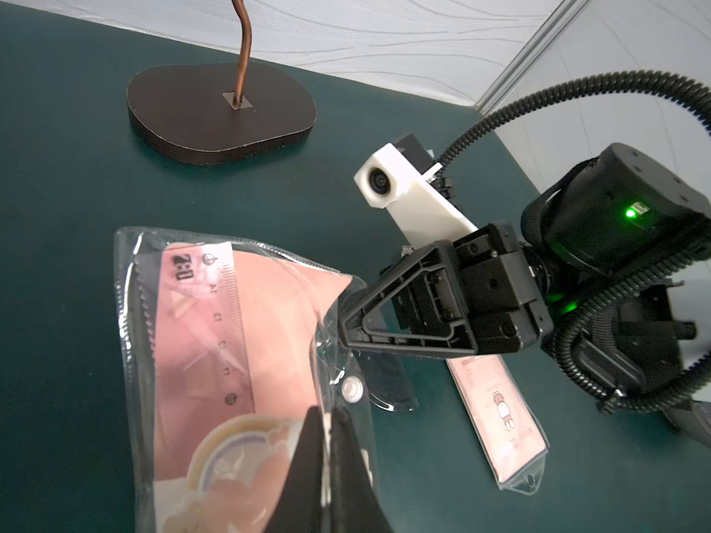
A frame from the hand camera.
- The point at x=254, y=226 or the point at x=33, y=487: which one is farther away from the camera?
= point at x=254, y=226
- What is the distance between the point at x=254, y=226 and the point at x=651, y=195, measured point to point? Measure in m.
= 0.263
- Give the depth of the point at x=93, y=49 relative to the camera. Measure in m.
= 0.275
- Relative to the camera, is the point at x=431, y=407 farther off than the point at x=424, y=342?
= yep
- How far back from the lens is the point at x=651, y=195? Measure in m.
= 0.151
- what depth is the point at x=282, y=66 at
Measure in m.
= 0.429
